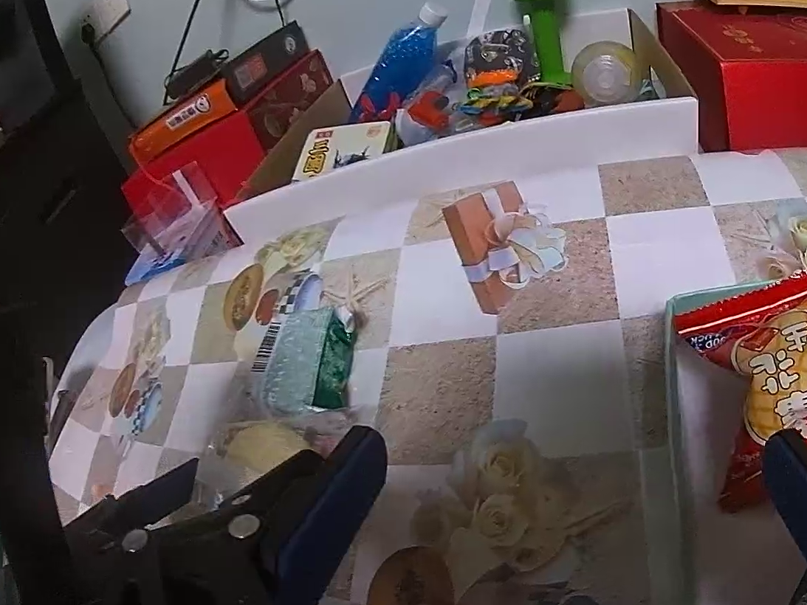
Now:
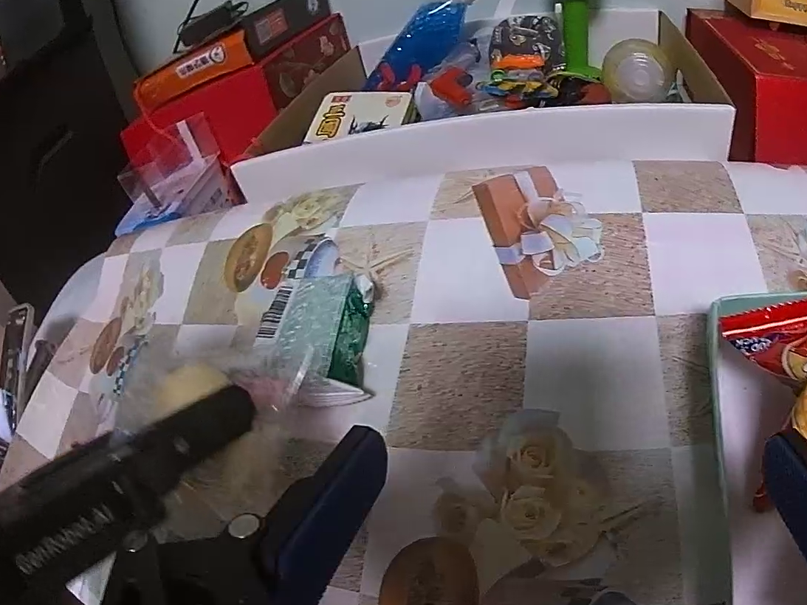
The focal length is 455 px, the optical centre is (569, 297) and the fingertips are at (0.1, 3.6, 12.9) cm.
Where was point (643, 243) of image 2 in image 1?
[607, 247]
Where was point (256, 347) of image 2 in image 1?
[250, 381]
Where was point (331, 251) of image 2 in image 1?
[317, 284]
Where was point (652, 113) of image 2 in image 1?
[613, 116]
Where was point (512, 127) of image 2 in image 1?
[478, 146]
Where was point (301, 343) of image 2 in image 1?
[288, 375]
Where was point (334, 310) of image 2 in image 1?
[317, 342]
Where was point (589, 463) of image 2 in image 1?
[555, 470]
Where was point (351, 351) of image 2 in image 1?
[335, 379]
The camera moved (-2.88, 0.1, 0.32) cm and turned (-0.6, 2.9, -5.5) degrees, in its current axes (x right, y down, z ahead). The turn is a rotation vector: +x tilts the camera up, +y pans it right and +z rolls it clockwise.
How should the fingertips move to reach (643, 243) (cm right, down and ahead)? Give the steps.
Match in image 1: (607, 247)
Lens distortion: small
Without the rotation = (607, 247) rotated by (0.6, -2.9, 5.5) degrees = (589, 245)
Shift in x = 589 - 643 = -54 px
Pixels from centre = 589 - 569 = 20 px
Depth = (focal length * move right - pixels from centre * move ahead) / shift = (455 * (-2.88) - 20 * 0.32) / (-54) = (-1310.4 - 6.4) / (-54) = -1316.8 / (-54) = 24.4 cm
Right of the camera = (x - centre x) * depth / focal length = (643 - 569) * 24.4 / 455 = 4.0 cm
Down from the camera = (y - centre y) * depth / focal length = (243 - 297) * 24.4 / 455 = -2.9 cm
Offset = (right, down, depth) - fingertips = (4.0, -2.9, 24.4) - (0.1, 3.6, 12.9) = (3.9, -6.5, 11.5) cm
Between the fingers? no
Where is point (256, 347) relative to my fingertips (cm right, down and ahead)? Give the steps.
Match in image 1: (250, 381)
Lens distortion: too large to triangulate
Estimated depth ~ 18.0 cm
Right of the camera ~ -15.1 cm
Down from the camera ~ 2.4 cm
Offset = (right, down, depth) - fingertips = (-15.1, 2.4, 18.0) - (0.1, 3.6, 12.9) = (-15.2, -1.2, 5.1) cm
Between the fingers? no
